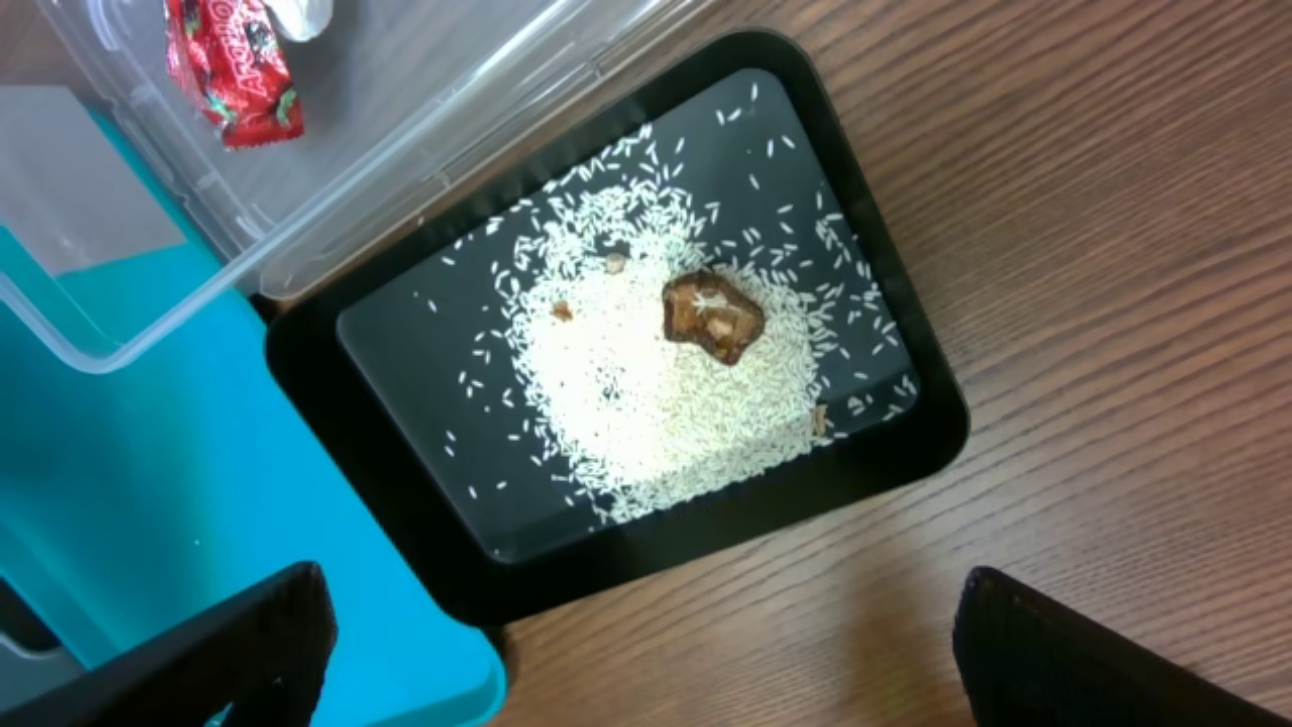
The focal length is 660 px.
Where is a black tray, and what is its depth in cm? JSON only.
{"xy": [491, 586], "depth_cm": 35.9}
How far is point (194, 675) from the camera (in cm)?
6.7
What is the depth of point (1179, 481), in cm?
28.7
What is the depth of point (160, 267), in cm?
34.2
